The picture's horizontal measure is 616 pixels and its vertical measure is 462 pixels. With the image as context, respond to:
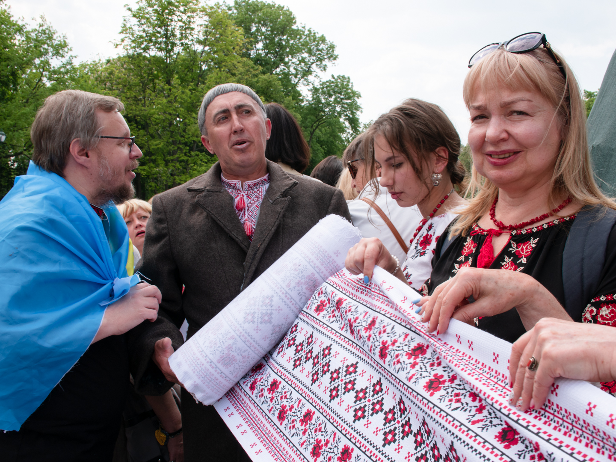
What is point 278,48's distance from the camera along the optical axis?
30.8 m

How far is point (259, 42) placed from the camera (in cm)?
3036

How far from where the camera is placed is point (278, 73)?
30.8 meters

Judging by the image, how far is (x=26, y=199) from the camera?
1.97m

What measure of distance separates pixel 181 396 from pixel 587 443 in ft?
8.19

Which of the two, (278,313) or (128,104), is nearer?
(278,313)

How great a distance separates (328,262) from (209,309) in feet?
3.21

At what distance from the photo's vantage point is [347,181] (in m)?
4.58

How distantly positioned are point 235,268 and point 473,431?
1.70 metres

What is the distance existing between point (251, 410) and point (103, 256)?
1100 mm

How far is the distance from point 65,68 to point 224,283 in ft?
83.3

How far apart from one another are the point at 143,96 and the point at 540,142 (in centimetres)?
2139

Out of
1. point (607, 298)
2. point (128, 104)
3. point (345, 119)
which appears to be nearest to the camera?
point (607, 298)

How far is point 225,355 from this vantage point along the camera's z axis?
165 cm

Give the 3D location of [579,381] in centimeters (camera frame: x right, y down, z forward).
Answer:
(53, 29, 80)

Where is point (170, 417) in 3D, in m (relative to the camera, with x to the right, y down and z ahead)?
(-0.95, 1.29, 2.91)

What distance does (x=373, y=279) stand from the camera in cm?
155

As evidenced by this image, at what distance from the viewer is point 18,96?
20407mm

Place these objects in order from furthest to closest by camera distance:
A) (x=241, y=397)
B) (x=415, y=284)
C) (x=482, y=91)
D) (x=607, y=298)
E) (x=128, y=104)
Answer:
1. (x=128, y=104)
2. (x=415, y=284)
3. (x=241, y=397)
4. (x=482, y=91)
5. (x=607, y=298)

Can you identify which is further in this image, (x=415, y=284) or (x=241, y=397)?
(x=415, y=284)

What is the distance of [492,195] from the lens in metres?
1.77

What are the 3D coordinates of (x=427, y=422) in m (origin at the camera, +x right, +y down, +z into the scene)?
(0.32, 0.51, 1.10)

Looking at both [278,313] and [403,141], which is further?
[403,141]
